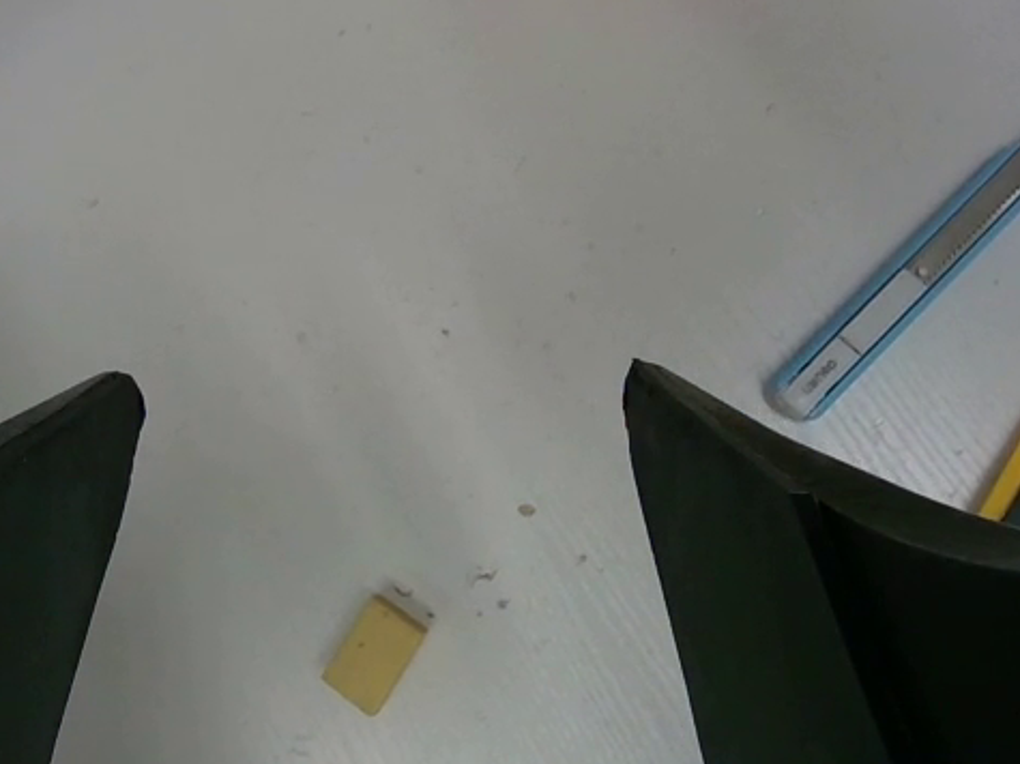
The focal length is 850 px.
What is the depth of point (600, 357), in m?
0.305
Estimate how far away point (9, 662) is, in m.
0.101
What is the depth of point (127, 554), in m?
0.321
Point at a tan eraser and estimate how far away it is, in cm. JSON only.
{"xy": [376, 653], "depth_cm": 28.4}
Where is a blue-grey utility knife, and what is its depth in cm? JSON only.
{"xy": [926, 265], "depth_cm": 28.3}
